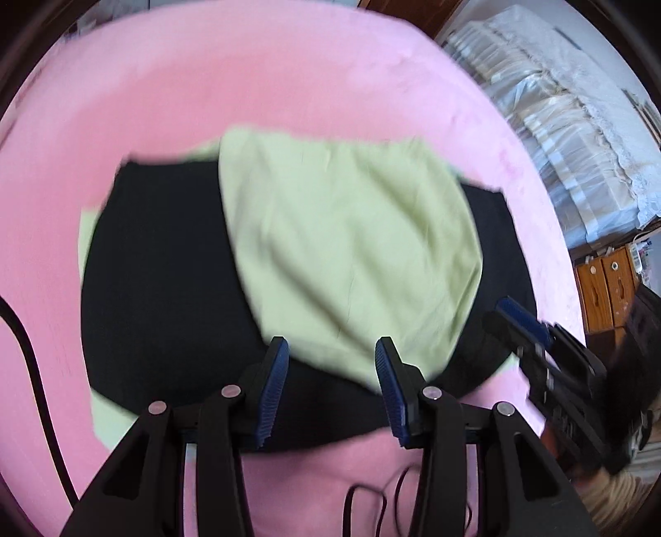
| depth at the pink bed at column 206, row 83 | 0.276 m |
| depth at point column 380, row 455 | 0.212 m |
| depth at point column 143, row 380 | 0.154 m |
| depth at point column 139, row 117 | 0.228 m |
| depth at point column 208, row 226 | 0.205 m |
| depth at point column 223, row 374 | 0.179 m |
